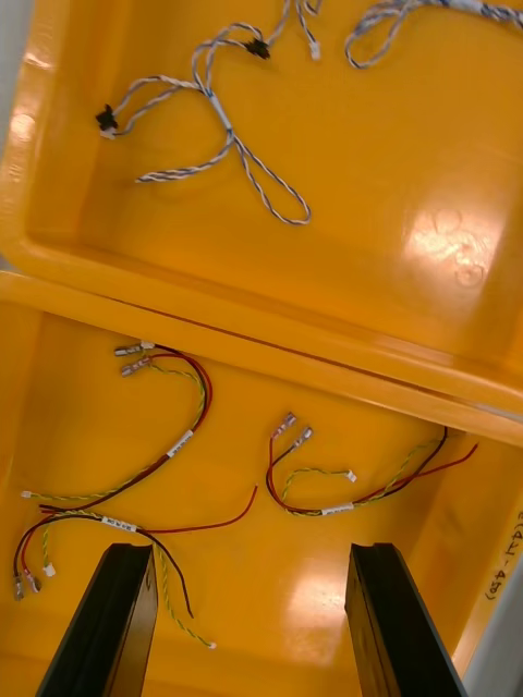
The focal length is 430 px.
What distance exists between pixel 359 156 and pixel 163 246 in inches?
5.37

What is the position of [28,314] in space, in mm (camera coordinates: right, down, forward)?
(-134, -20, 257)

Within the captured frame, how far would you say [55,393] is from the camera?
28.4 cm

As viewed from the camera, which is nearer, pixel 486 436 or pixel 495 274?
pixel 486 436

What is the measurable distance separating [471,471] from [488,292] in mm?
125

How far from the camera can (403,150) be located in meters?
0.273

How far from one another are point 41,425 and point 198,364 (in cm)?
11.3

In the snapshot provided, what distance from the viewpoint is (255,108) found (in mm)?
261

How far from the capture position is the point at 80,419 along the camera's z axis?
288mm

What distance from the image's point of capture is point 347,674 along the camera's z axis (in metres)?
0.344

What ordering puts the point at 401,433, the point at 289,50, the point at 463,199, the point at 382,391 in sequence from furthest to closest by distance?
the point at 401,433 > the point at 463,199 > the point at 289,50 > the point at 382,391

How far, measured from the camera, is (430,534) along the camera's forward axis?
31.7cm

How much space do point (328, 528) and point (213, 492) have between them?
0.298 ft

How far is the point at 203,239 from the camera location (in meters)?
0.274

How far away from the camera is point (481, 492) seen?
0.932 ft

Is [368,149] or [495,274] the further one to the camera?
[495,274]

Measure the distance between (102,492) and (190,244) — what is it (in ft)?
0.592

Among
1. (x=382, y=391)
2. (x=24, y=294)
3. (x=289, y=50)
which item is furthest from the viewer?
(x=289, y=50)

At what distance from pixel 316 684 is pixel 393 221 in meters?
0.361

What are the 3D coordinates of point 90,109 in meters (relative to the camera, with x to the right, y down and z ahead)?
(-0.092, -0.136, 0.243)

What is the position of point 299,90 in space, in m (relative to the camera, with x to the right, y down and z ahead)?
(0.029, -0.158, 0.262)

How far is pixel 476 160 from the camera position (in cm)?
27.8
